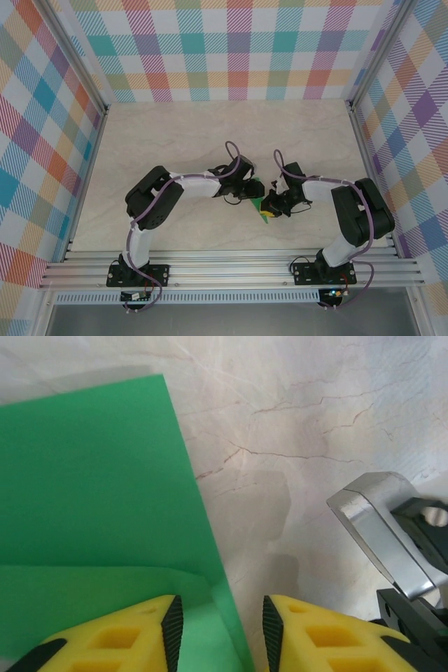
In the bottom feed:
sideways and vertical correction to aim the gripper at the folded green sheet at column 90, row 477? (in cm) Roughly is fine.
left by 4 / up by 5
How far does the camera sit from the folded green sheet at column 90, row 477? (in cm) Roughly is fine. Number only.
7
